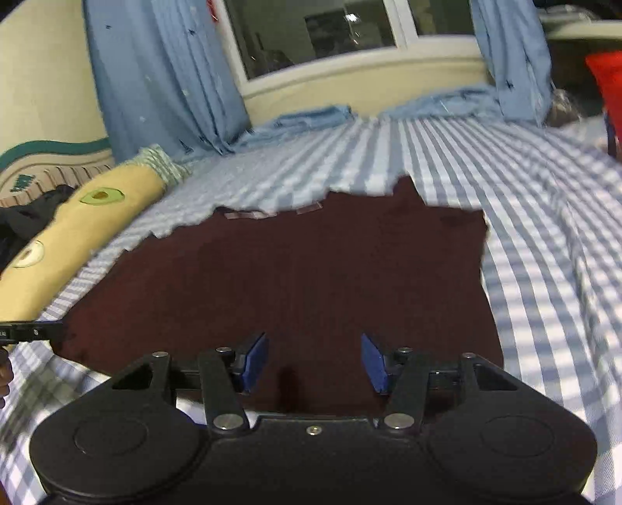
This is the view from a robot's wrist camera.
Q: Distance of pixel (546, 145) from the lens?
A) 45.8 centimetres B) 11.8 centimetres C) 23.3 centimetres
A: A
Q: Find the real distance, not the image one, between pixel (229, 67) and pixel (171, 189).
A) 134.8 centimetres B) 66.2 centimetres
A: B
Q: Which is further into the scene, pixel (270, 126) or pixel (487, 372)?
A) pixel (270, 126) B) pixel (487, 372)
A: A
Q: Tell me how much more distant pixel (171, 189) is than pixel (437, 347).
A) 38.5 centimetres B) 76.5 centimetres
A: B
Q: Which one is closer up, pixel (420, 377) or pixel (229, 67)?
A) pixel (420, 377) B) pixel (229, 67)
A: A
